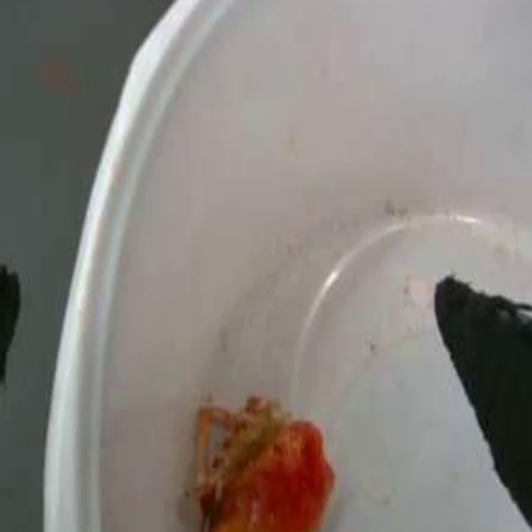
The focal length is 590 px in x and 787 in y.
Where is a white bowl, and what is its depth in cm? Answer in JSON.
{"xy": [454, 111], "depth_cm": 18.2}
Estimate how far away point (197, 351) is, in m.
0.175
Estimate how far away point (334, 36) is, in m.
0.158
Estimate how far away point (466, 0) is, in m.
0.162
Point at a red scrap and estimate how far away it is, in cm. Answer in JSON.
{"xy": [259, 510], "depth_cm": 15.2}
